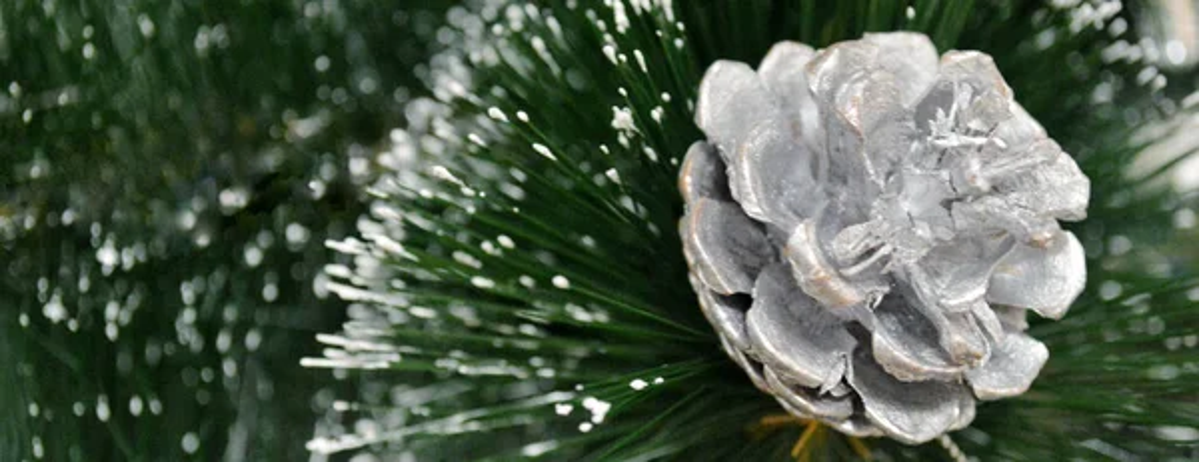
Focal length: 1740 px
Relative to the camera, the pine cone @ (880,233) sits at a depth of 17 centimetres.
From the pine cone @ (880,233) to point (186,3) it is 10 centimetres.
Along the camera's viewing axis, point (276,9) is 23 centimetres out.
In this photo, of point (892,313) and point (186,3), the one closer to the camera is point (892,313).
